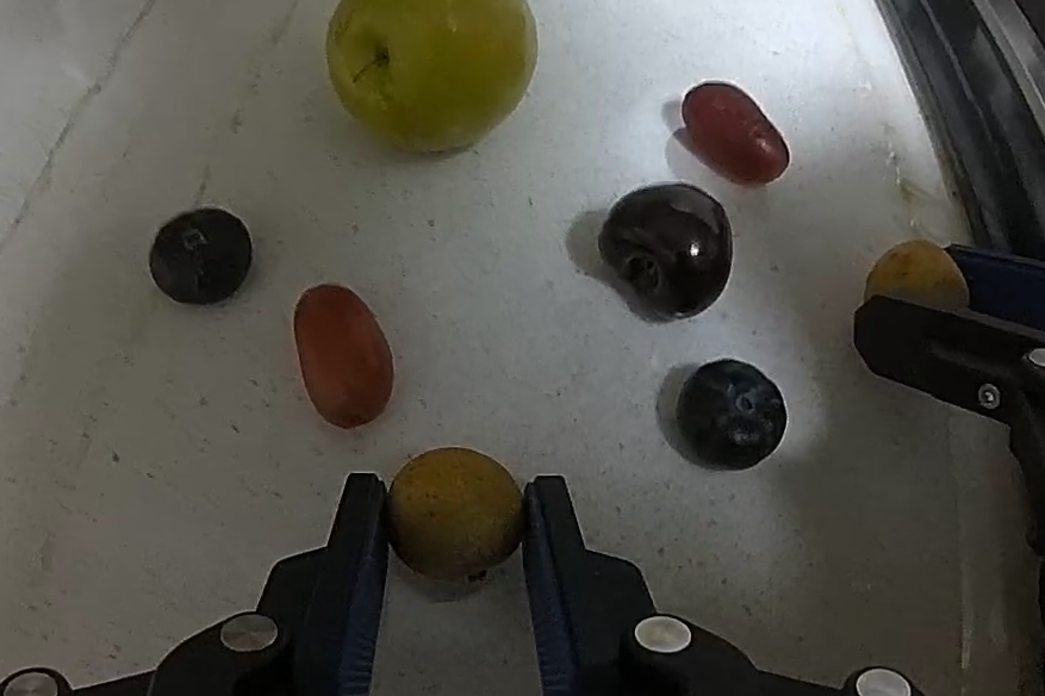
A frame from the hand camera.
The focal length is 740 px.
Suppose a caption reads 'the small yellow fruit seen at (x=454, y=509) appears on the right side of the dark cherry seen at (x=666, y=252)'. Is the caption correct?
no
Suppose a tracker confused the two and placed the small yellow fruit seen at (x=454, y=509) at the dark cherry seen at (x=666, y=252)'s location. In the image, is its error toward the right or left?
right
